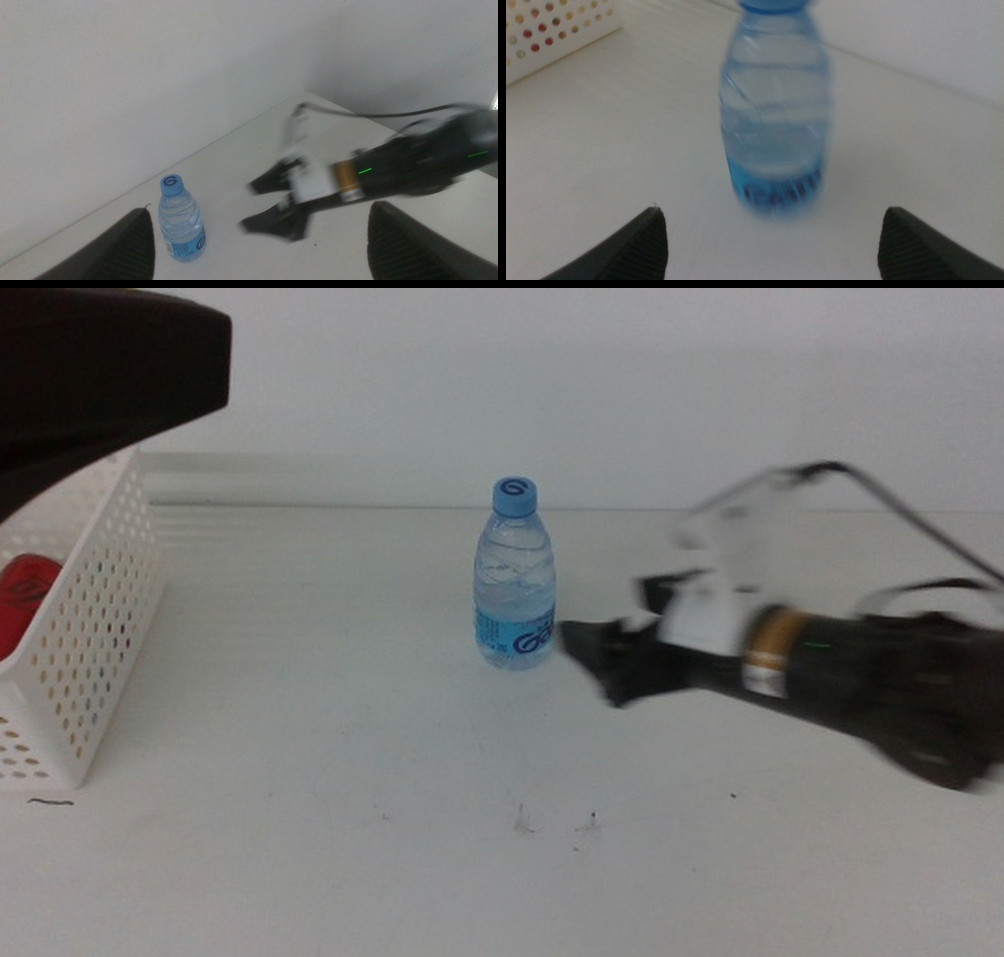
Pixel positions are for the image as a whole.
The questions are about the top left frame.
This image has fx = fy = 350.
required jaw opening for the bottle near (x=181, y=229) ... 2.3 inches.
